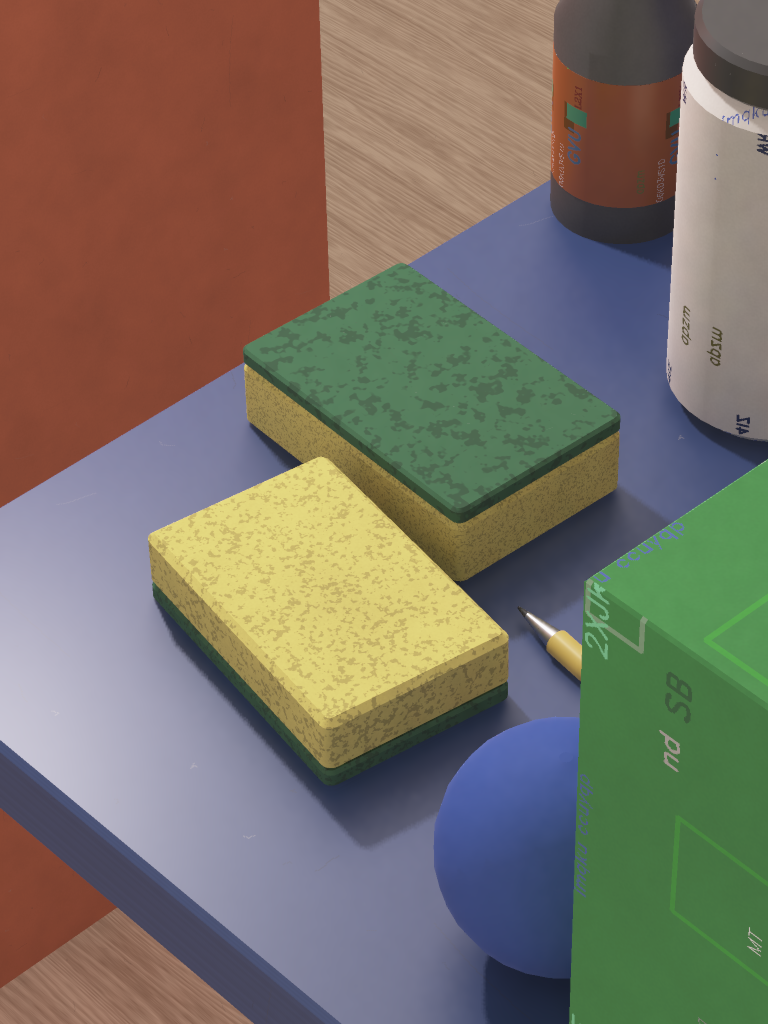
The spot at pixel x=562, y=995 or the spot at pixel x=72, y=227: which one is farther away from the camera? The spot at pixel x=72, y=227
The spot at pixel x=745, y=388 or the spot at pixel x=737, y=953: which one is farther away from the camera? The spot at pixel x=745, y=388
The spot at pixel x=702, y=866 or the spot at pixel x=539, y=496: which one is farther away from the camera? The spot at pixel x=539, y=496
